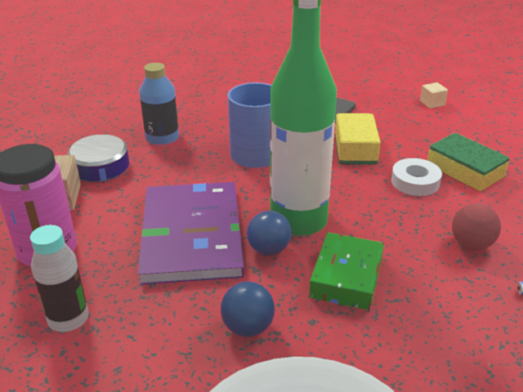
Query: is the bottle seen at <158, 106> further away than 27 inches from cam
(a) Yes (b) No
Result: (a)
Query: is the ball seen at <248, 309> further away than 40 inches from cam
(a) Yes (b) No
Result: (b)
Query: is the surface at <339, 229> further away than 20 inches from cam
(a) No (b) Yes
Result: (b)
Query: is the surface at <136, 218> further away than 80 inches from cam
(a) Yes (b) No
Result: (b)
